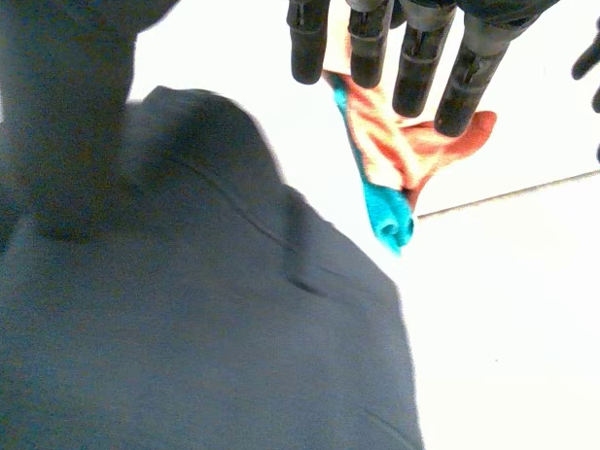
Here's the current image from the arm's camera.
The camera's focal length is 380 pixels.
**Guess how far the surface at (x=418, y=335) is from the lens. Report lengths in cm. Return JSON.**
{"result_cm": 63.9}

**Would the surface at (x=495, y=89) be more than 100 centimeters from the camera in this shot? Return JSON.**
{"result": false}

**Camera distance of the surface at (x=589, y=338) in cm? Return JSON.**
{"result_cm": 56.2}

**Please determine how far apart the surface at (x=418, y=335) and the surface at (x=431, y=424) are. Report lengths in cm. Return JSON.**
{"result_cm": 13.1}

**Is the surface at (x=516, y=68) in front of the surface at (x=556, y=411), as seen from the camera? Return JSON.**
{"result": false}

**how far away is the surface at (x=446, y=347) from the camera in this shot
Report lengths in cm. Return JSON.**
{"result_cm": 65.8}

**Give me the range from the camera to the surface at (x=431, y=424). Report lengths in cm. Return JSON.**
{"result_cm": 57.5}

